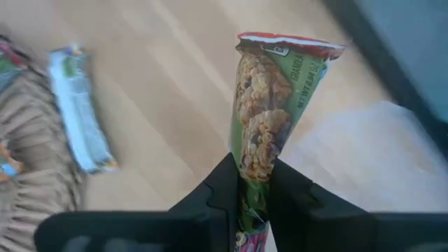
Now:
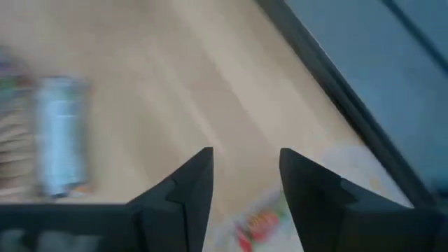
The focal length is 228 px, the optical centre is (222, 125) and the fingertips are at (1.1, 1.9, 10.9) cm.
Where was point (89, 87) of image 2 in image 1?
[91, 53]
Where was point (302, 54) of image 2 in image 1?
out of view
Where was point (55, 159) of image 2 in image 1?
[78, 139]
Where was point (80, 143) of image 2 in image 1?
[95, 116]
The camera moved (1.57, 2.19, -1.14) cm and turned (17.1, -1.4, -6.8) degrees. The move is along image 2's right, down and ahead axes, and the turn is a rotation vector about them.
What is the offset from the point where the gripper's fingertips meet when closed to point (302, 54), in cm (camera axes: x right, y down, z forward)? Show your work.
In image 1: out of view, so can't triangulate
Depth ~ 30.4 cm
Right of the camera = (x - centre x) * depth / focal length = (302 - 222) * 30.4 / 228 = 10.7 cm
Down from the camera = (y - centre y) * depth / focal length = (54 - 125) * 30.4 / 228 = -9.5 cm
Offset = (right, down, depth) - fingertips = (10.7, -9.5, 30.4) - (1.1, 1.9, 10.9) = (9.6, -11.4, 19.5) cm
Between the fingers? no
